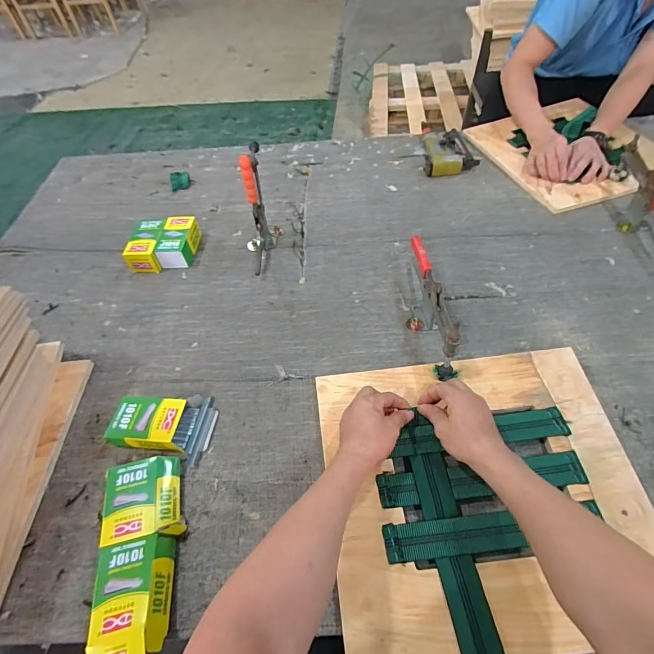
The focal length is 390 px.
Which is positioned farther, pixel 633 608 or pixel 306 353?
pixel 306 353

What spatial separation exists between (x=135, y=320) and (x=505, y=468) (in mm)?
718

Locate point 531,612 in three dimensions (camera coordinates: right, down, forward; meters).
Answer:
(0.242, 0.337, 0.428)

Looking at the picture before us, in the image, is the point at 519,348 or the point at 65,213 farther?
the point at 65,213

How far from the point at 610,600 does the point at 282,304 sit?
25.60 inches

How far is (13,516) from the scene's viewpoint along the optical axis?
0.548m

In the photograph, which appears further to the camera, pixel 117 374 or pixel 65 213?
pixel 65 213

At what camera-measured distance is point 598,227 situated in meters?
0.859

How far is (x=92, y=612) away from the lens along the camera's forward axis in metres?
0.457

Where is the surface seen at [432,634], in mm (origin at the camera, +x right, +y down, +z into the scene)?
(122, 355, 422)

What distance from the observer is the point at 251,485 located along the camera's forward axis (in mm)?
567

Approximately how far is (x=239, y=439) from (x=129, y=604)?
0.243 metres

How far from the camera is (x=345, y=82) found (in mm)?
2535

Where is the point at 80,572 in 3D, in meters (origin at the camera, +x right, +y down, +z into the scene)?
(-0.329, 0.329, 0.513)

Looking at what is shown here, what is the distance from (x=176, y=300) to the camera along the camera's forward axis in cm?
83.3

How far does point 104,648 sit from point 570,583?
1.656ft

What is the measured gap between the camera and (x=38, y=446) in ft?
2.035

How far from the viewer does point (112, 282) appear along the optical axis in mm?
877

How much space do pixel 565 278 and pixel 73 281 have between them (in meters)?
1.045

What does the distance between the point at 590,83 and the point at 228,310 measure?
4.449 feet

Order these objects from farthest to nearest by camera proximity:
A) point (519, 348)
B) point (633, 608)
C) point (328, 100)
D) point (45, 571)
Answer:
1. point (328, 100)
2. point (519, 348)
3. point (45, 571)
4. point (633, 608)

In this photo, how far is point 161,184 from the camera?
111.5cm

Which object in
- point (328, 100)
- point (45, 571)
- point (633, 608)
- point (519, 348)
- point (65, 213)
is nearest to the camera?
point (633, 608)
